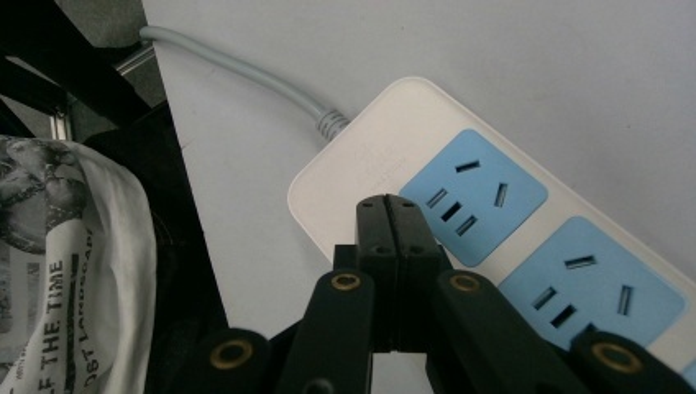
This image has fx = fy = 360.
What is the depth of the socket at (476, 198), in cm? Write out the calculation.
Physical size ≈ 3.3 cm
Opposite edges: (435, 156), (509, 232)
Size in pixels = √((509 - 435)² + (232 - 156)²) = 106 px
Depth = focal length · physical size / size in pixels = 360 · 3.3 / 106 = 11.2 cm
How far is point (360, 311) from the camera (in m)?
0.060
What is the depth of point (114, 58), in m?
1.443
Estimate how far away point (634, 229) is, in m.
0.122
